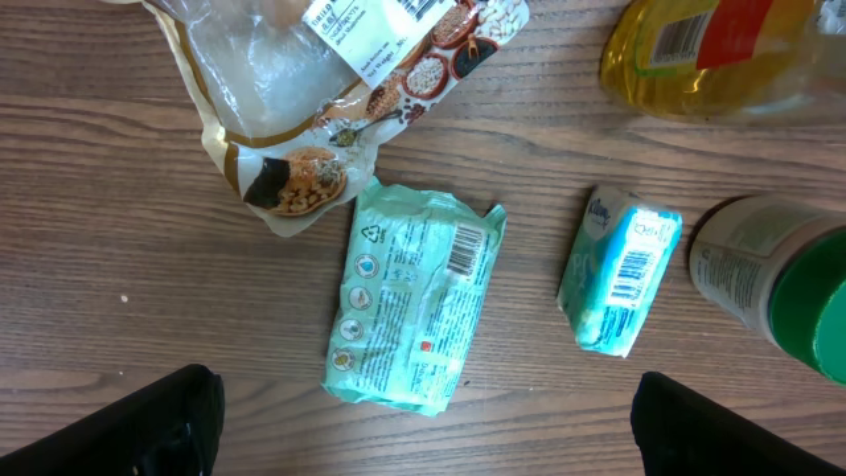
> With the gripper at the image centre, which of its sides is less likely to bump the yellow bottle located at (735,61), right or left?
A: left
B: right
A: left
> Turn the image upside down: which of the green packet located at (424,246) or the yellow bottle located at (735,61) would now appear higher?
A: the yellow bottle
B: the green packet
B: the green packet
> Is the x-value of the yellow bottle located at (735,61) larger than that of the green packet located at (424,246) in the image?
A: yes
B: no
A: yes
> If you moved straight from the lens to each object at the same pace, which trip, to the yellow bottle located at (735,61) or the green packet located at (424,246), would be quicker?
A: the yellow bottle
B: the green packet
A: the yellow bottle
